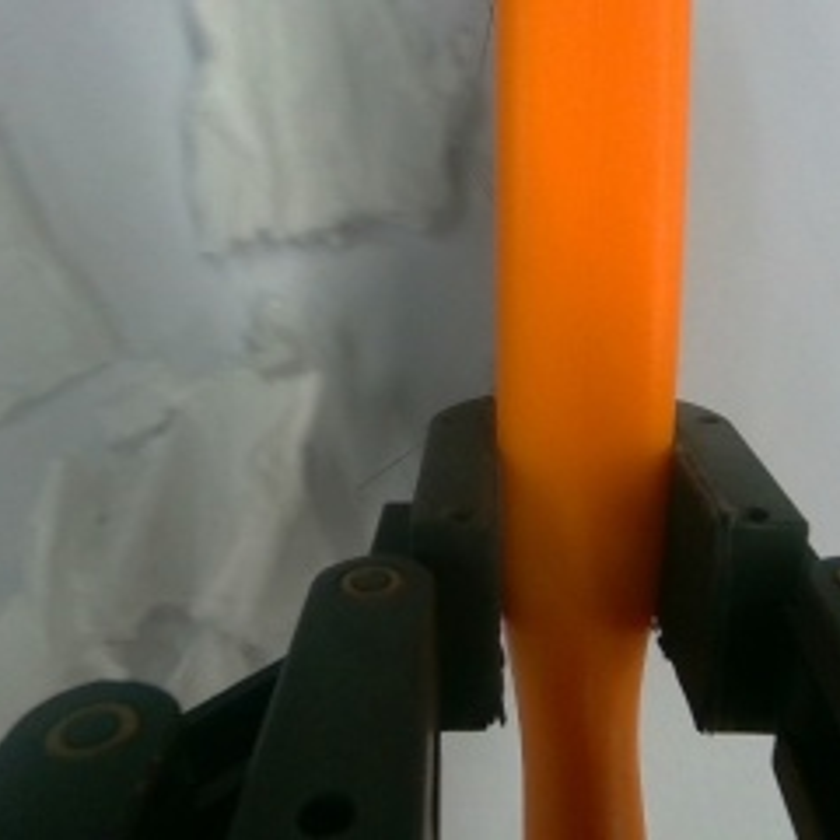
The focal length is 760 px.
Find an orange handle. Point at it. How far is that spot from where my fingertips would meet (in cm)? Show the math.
Where the fingertips would meet: pixel (566, 463), depth ≈ 11.2 cm
Orange handle: pixel (589, 225), depth ≈ 8.3 cm
Ahead = object depth - fingertip depth = 8.3 - 11.2 = -2.9 cm
Right of the fingertips ≈ 0.0 cm
Down from the fingertips ≈ -2.8 cm
Total distance = √(ahead² + right² + down²) = √((-2.9)² + 0.0² + (-2.8)²) = 4.0 cm
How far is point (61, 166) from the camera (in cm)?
13.4
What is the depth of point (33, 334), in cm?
13.3
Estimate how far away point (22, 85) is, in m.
0.132
